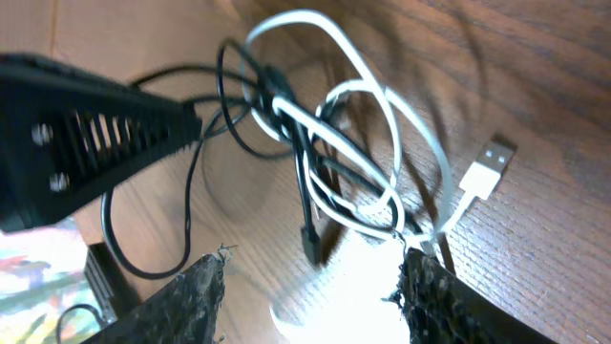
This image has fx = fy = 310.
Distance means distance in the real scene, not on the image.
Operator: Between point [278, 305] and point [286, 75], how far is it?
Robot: I'd say 181mm.
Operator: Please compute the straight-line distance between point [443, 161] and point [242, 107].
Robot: About 166mm, straight-line.
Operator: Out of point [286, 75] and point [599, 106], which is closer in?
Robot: Point [599, 106] is nearer the lens.
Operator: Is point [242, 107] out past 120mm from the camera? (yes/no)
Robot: yes
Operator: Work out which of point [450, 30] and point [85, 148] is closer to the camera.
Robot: It looks like point [85, 148] is nearer.
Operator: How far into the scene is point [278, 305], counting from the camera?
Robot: The depth is 250mm.
